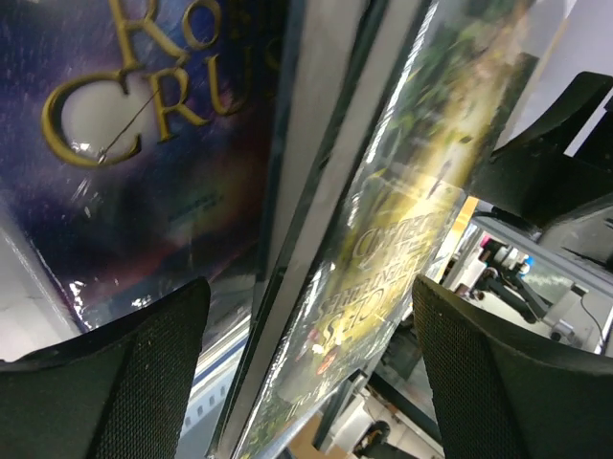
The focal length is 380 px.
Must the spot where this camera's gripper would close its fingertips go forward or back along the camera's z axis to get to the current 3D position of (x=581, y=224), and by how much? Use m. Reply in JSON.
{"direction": "forward", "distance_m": 0.028}

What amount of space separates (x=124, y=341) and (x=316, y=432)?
38.63 inches

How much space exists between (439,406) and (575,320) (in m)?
1.028

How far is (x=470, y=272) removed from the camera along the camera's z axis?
1.478 metres

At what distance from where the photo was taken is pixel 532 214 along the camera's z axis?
26.6cm

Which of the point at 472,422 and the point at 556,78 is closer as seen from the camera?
the point at 472,422

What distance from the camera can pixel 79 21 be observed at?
0.077 meters

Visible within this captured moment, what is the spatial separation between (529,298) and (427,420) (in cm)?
374.5

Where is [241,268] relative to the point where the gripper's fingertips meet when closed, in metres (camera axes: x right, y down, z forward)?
(-0.033, 0.000, 0.036)

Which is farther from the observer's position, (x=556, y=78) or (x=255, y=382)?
(x=556, y=78)

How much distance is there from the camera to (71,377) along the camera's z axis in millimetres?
63

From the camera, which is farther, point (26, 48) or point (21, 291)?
point (21, 291)

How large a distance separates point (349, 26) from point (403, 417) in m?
5.193

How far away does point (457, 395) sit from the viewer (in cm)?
9.7

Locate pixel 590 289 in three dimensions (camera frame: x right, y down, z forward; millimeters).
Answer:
(557, 116, 741)

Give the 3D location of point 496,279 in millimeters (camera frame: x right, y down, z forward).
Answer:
(716, 189, 1448)

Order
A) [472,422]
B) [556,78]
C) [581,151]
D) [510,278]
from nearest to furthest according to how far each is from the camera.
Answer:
[472,422]
[581,151]
[556,78]
[510,278]

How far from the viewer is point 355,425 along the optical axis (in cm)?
96.7

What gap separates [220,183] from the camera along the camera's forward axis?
0.450 ft

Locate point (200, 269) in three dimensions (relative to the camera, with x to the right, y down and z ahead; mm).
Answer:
(-47, 16, 157)

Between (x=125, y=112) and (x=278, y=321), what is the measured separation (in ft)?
0.255

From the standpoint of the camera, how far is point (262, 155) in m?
0.147

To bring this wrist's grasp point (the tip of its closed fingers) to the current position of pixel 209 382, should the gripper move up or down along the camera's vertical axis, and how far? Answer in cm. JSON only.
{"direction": "down", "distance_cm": 9.1}

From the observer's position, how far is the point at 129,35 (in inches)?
3.38

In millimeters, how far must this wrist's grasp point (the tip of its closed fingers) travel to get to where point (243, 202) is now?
41

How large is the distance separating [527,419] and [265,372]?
0.090 meters

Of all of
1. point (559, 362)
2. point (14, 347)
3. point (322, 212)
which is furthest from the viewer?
point (14, 347)
